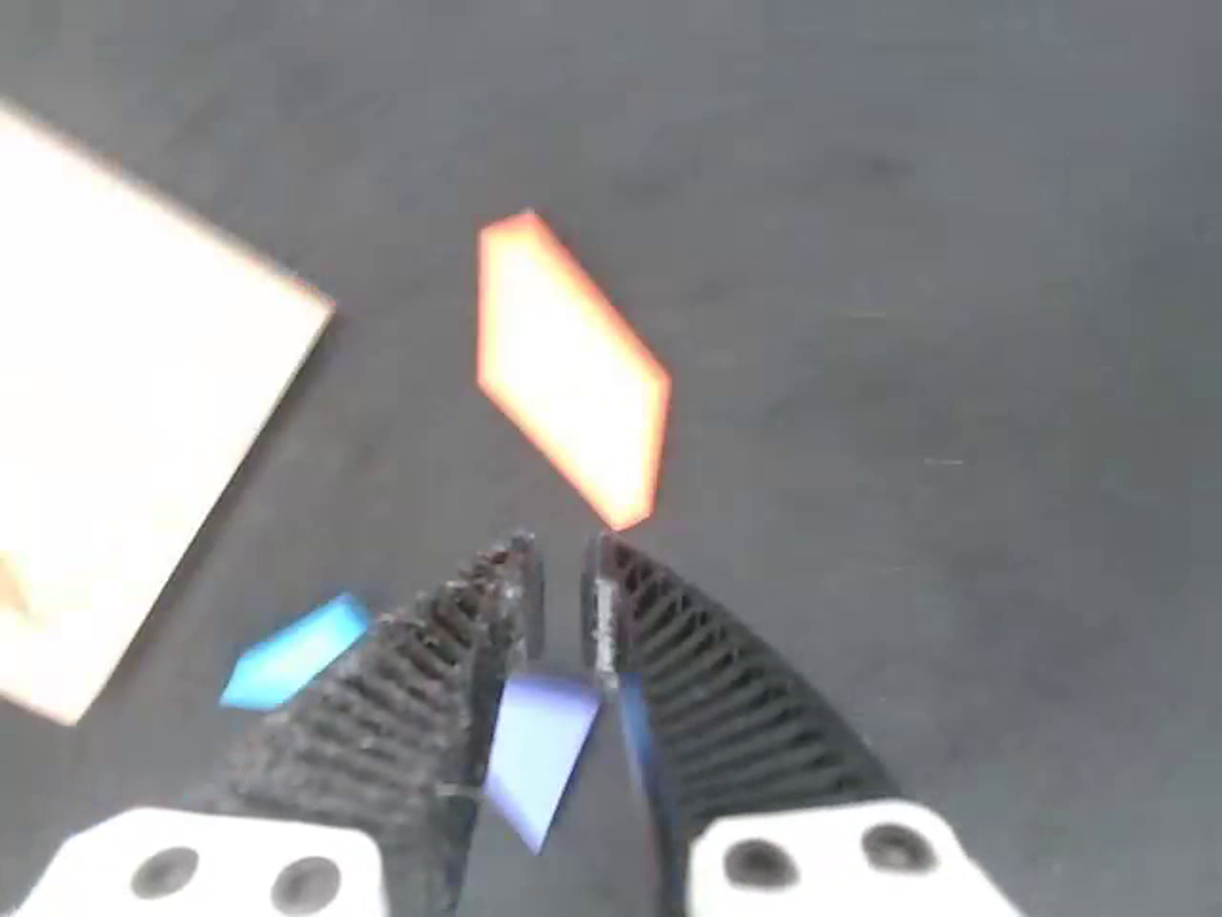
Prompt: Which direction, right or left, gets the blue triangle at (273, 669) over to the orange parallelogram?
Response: right

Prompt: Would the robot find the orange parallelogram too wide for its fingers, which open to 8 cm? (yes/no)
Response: no

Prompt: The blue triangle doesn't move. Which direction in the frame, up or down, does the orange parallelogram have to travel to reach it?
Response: down

